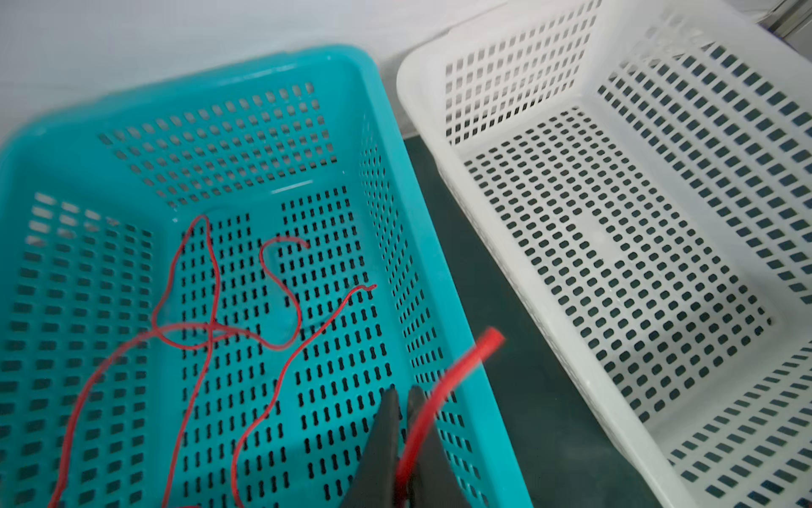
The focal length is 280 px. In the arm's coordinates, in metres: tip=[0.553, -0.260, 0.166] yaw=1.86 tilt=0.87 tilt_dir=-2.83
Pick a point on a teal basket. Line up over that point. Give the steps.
Teal basket: pixel (263, 66)
Where the gripper would land: (402, 388)
Offset right in the image ≈ -0.102 m
Offset up in the image ≈ 0.209 m
Image right, in the arm's axes = (cos(yaw), sin(yaw)) = (cos(1.86), sin(1.86)) = (-0.285, 0.958)
Image up, in the arm's axes = (-sin(yaw), cos(yaw)) = (-0.958, -0.285)
Move = offset right × image right + offset up × image up = -0.102 × (-0.285, 0.958) + 0.209 × (-0.958, -0.285) = (-0.171, -0.157) m
New position = tip + move = (0.553, -0.260) + (-0.171, -0.157) = (0.382, -0.417) m
Length of the move = √((-0.171)² + (-0.157)²) = 0.232 m
Lined up before moving (within 0.02 m)? 0.232 ≥ 0.02, so no
